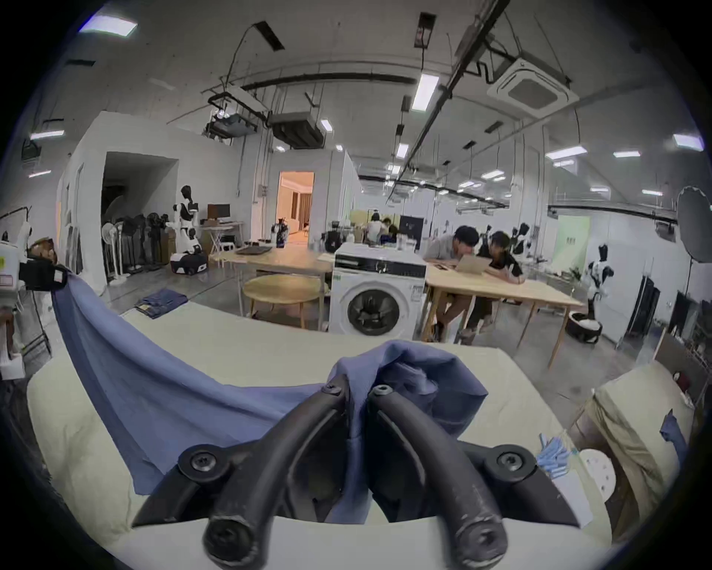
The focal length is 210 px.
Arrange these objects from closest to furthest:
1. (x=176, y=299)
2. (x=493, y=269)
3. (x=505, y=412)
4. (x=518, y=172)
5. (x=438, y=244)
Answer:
(x=505, y=412)
(x=176, y=299)
(x=493, y=269)
(x=438, y=244)
(x=518, y=172)

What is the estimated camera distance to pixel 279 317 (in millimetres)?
2051

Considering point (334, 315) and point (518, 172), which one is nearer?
point (334, 315)

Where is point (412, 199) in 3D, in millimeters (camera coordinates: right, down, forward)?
(2132, -3221, 7354)

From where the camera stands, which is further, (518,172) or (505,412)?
(518,172)

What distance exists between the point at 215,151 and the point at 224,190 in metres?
1.176

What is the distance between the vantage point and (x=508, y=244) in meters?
1.728

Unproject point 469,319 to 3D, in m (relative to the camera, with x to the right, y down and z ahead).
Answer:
(1.223, 0.373, 2.041)

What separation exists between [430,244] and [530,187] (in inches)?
211.85

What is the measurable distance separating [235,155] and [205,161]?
1.192 meters

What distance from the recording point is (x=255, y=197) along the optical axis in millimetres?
5249

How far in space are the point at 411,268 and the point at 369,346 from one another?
611 mm

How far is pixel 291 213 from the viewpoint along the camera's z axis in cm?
634.3

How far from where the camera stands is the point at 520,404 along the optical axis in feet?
1.669

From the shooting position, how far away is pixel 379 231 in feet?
18.185

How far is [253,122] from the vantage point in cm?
418.7

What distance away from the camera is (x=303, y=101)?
5.070 meters

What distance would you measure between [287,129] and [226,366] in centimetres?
549.5

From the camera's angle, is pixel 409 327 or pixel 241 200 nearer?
pixel 409 327

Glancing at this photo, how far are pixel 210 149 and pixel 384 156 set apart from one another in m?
6.086

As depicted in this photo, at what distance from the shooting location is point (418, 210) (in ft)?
24.308

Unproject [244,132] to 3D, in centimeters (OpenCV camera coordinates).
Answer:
(-304.2, -415.5, 422.1)

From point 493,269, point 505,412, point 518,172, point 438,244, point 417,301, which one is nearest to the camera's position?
point 505,412
